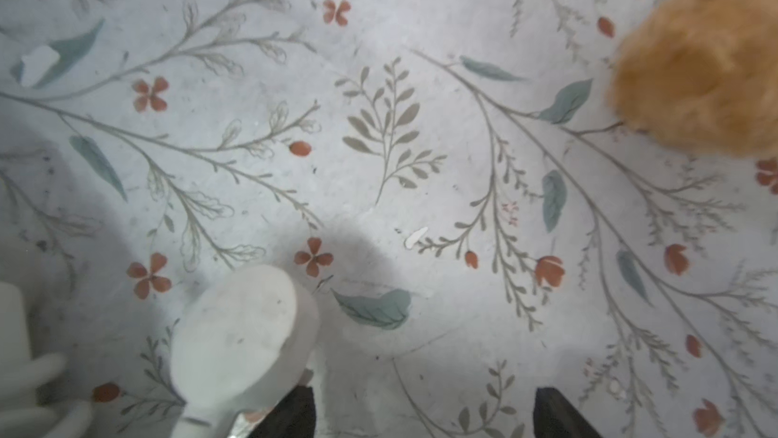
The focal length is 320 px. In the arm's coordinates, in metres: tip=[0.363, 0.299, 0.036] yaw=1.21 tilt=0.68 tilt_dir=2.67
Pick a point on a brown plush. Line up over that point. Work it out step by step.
Brown plush: at (747, 65)
Going straight down, the gripper lands at: (421, 390)
Error right in the image ≈ 0.091 m
Error up in the image ≈ 0.093 m
Image right, in the arm's axes = (cos(yaw), sin(yaw)) = (cos(1.21), sin(1.21)) = (0.353, 0.936)
Image up, in the arm's axes = (-sin(yaw), cos(yaw)) = (-0.936, 0.353)
Move = error right × image right + error up × image up = 0.091 × (0.353, 0.936) + 0.093 × (-0.936, 0.353) = (-0.055, 0.118) m
New position = tip + move = (0.363, 0.299) + (-0.055, 0.118) = (0.308, 0.417) m
Length of the move = √((-0.055)² + 0.118²) = 0.130 m
Already lined up (within 0.02 m)? 0.130 ≥ 0.02, so no
